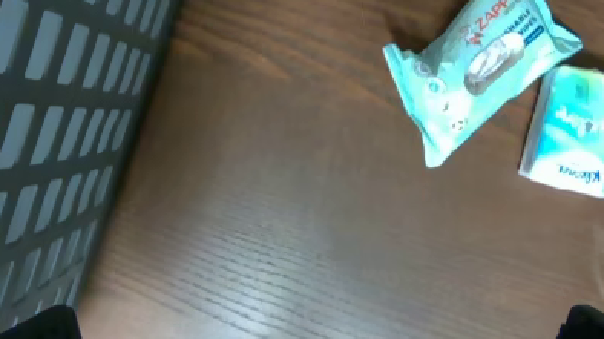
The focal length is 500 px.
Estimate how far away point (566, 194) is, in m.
0.333
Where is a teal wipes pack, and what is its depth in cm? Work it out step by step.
Pixel: (503, 43)
Opposite edges: (406, 110), (550, 7)
Size in pixels = √((550 − 406)² + (110 − 7)²) = 177 px
True size ≈ 10.5 cm
Distance = focal length × true size / size in pixels = 500 × 10.5 / 177 = 29.7 cm
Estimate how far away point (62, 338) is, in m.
0.092
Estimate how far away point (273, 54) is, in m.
0.345
